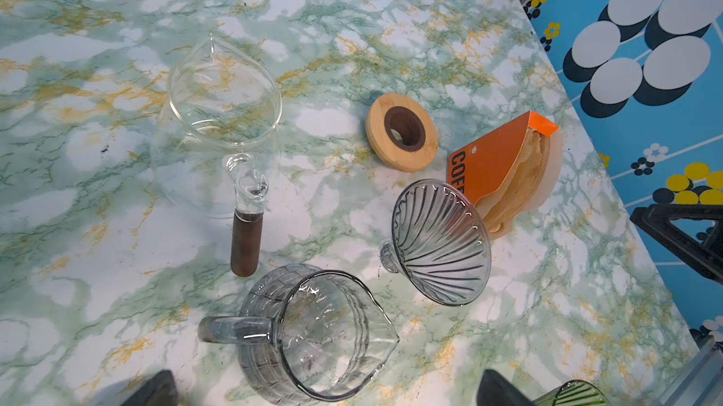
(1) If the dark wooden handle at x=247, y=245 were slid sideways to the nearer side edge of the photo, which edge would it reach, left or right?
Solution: left
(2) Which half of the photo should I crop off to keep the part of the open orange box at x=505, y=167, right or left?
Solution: left
